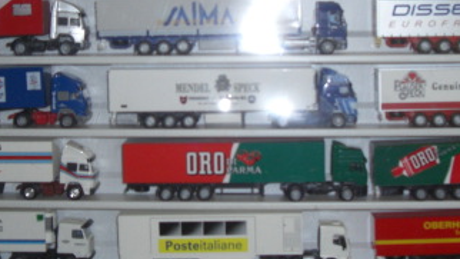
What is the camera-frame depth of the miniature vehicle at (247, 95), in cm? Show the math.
Opposite edges: (106, 97), (356, 97)
True size across the line of sight ~ 19.7 cm
Size in the image = 356 - 106 = 250 px
Focal length ~ 980 px
Depth = focal length * true size / size in the image = 980 * 19.7 / 250 = 77.2 cm
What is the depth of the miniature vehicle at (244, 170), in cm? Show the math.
Opposite edges: (120, 169), (368, 169)
True size across the line of sight ~ 19.6 cm
Size in the image = 368 - 120 = 248 px
Depth = focal length * true size / size in the image = 980 * 19.6 / 248 = 77.5 cm
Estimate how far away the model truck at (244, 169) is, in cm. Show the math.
Opposite edges: (120, 169), (368, 169)
True size across the line of sight ~ 19.6 cm
Size in the image = 368 - 120 = 248 px
Depth = focal length * true size / size in the image = 980 * 19.6 / 248 = 77.5 cm
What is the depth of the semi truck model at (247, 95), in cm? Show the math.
Opposite edges: (106, 97), (356, 97)
True size across the line of sight ~ 19.7 cm
Size in the image = 356 - 106 = 250 px
Depth = focal length * true size / size in the image = 980 * 19.7 / 250 = 77.2 cm
